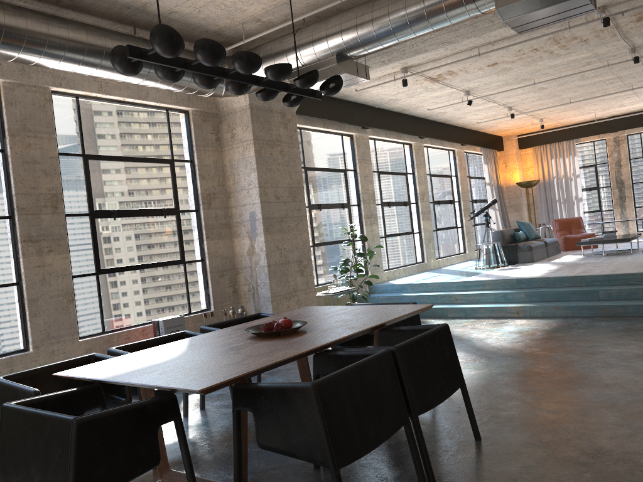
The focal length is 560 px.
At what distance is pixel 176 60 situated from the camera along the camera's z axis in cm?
337

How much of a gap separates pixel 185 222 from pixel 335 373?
465 centimetres

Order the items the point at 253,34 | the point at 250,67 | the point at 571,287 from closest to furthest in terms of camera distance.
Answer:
the point at 250,67 → the point at 253,34 → the point at 571,287

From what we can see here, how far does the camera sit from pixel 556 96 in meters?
11.1

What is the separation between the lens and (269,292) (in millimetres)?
7010

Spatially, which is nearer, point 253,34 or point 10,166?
point 10,166

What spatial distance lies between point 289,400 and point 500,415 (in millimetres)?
2002

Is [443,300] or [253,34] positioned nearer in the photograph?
[253,34]

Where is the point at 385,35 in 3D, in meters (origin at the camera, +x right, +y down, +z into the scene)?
(0.61, -1.96, 5.31)

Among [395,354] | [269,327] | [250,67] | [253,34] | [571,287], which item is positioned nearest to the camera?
[395,354]

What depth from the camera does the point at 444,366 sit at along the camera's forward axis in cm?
339

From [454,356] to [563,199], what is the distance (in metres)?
13.0

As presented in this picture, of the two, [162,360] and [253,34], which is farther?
[253,34]

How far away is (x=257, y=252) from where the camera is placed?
7.08 meters

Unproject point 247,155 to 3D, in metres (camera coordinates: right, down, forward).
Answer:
(-0.94, -1.09, 7.06)

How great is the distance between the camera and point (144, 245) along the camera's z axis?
6340 millimetres

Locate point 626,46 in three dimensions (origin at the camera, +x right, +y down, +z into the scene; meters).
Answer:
(4.44, -2.83, 8.09)

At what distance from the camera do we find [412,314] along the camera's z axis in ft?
13.5

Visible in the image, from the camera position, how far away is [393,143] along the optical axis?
11.2 metres

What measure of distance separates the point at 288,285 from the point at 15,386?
4246 millimetres

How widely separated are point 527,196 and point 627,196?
252 cm

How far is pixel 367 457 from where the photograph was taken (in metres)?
3.43

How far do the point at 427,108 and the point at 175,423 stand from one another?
9.24 m
